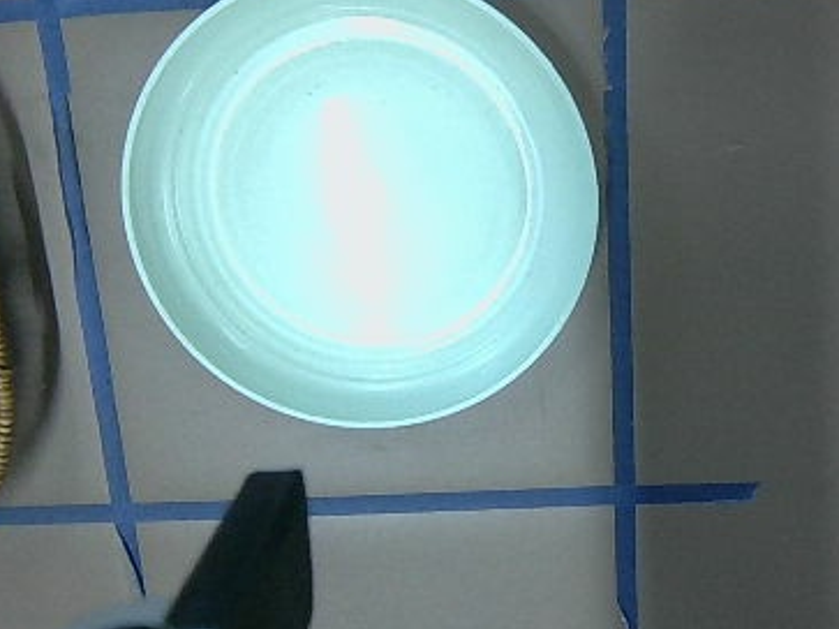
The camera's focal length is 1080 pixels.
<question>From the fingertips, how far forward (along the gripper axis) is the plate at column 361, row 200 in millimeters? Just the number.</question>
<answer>310</answer>
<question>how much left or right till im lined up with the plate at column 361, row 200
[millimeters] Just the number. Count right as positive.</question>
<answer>-100</answer>
